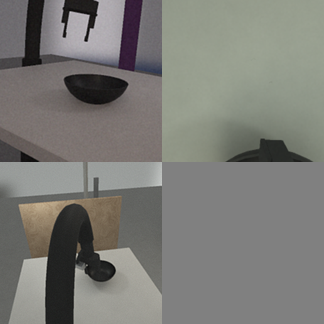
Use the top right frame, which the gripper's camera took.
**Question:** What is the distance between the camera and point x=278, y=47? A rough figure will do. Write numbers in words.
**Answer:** two hundred twenty-eight millimetres

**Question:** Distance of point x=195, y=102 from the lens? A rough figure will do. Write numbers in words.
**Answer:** two hundred fifty-two millimetres

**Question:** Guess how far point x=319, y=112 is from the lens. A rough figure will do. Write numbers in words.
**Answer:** two hundred forty-eight millimetres

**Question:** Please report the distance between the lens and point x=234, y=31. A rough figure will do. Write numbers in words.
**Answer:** two hundred twenty-five millimetres

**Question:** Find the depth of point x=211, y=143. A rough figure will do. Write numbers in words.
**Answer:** two hundred sixty-eight millimetres

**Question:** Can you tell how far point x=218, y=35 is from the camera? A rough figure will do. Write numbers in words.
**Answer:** two hundred twenty-seven millimetres

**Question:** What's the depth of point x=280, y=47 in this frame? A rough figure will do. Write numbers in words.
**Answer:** two hundred twenty-eight millimetres

